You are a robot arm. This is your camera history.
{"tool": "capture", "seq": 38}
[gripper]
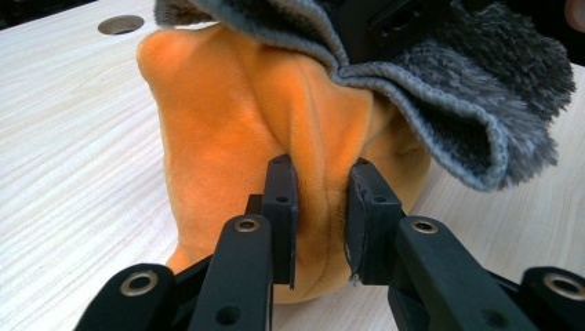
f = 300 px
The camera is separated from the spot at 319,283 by 10.5 cm.
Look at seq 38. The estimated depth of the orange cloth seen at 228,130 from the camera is 12.1 cm.
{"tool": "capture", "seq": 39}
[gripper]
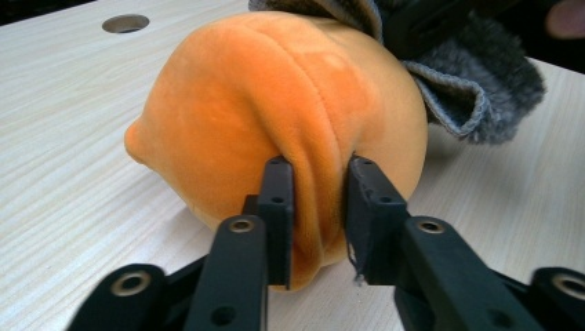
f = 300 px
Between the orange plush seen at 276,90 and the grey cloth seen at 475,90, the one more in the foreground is the orange plush.
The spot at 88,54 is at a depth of 28.8 cm.
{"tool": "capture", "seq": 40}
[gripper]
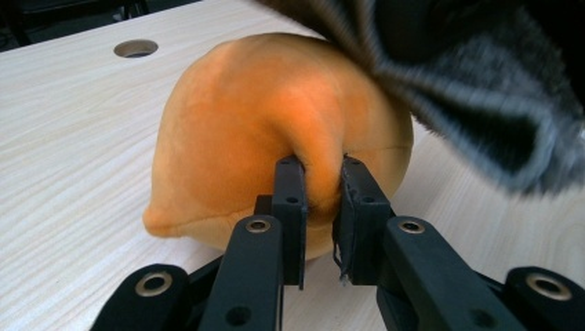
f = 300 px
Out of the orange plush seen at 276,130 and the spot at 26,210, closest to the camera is the orange plush seen at 276,130.
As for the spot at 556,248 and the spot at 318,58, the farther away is the spot at 556,248.
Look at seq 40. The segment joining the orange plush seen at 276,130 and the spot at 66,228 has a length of 17.4 cm.
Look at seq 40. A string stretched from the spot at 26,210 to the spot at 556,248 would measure 36.1 cm.
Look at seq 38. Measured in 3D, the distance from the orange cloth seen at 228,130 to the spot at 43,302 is 13.0 cm.
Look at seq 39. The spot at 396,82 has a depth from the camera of 11.9 cm.
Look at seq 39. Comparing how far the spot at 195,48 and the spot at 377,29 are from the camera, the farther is the spot at 377,29.
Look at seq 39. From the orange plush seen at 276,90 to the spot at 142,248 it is 12.3 cm.
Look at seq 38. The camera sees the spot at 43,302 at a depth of 14.7 cm.
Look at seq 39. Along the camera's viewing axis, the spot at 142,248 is 16.0 cm out.
